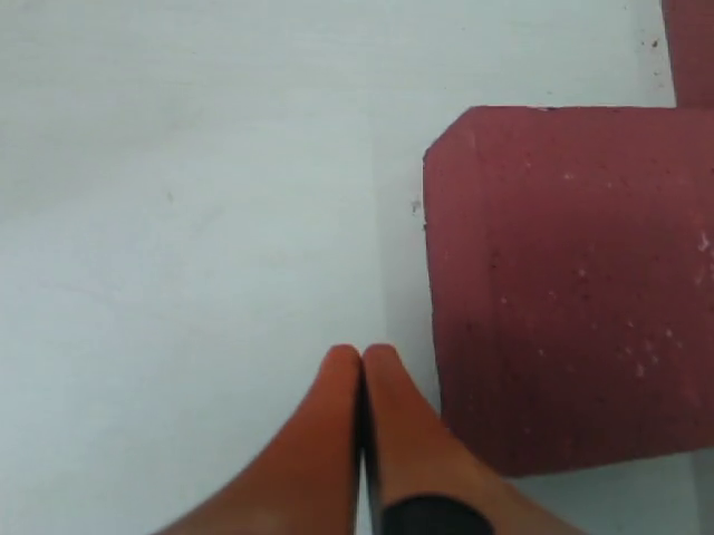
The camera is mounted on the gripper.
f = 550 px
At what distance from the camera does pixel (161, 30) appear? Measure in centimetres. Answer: The camera is 20.8 centimetres from pixel (161, 30).
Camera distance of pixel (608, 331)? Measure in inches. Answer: Depth: 7.0 inches.
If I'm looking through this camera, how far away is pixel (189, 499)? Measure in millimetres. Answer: Roughly 186 millimetres.
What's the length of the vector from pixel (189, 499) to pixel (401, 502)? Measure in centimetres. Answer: 14.8 centimetres or so.
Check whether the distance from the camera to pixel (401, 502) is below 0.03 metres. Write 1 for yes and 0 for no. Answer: 0
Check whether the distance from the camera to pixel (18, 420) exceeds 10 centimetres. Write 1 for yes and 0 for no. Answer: 1
